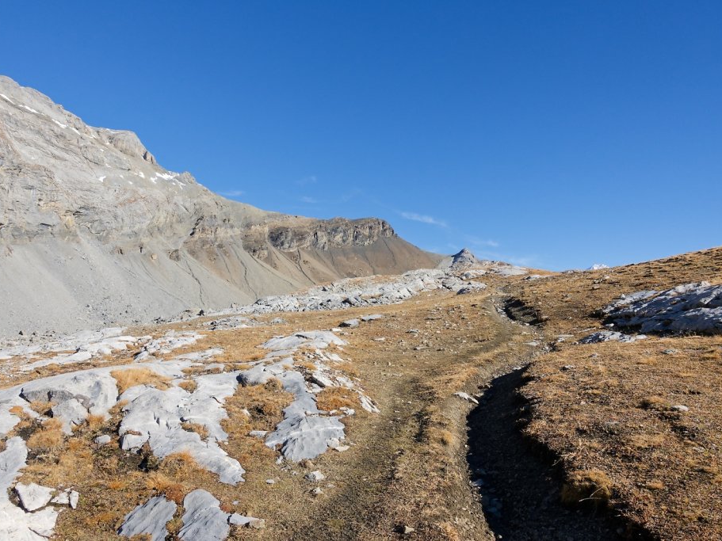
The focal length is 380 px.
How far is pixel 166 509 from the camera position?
431 inches

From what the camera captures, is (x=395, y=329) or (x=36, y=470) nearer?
(x=36, y=470)

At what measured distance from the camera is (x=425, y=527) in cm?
1037

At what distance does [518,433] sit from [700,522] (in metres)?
6.48

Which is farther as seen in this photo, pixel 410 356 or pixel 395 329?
pixel 395 329

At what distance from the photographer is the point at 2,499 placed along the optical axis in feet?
33.2

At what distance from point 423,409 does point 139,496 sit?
11.8 m

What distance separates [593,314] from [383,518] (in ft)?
102

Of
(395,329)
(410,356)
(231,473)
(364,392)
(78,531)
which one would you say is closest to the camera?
(78,531)

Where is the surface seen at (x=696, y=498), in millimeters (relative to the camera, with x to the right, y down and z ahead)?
(7920, 5421, 9470)

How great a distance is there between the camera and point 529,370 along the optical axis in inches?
838

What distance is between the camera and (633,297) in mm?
35472

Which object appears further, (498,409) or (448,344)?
(448,344)

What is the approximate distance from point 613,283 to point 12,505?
50.4 m

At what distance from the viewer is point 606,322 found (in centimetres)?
3188

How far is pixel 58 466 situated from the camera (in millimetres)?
12199

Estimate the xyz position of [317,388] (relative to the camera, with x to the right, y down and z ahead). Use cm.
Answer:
(-225, 600, 1930)

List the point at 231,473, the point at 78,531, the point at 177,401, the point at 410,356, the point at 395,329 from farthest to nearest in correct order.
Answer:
the point at 395,329 > the point at 410,356 > the point at 177,401 > the point at 231,473 > the point at 78,531

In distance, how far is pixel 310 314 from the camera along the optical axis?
49.7 m

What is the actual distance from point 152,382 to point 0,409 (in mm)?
5476

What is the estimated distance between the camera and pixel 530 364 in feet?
73.7

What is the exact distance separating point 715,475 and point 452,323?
27601mm

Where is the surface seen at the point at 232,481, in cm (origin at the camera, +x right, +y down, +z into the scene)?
(-430, 704, 1256)
